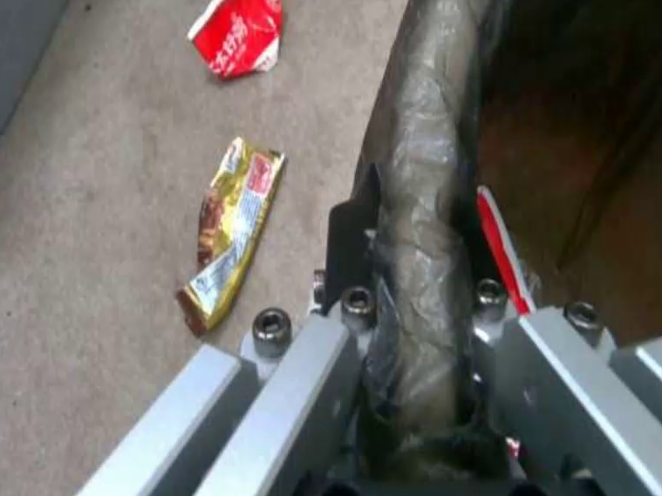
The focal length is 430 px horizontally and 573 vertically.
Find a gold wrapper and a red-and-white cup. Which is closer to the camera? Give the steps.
Gold wrapper: at (231, 232), depth ≈ 48.0 cm
Red-and-white cup: at (240, 23), depth ≈ 61.1 cm
Comparison: 48.0 < 61.1
Closer: gold wrapper
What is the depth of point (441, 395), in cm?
9.3
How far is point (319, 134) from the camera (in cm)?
57.6
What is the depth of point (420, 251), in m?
0.10
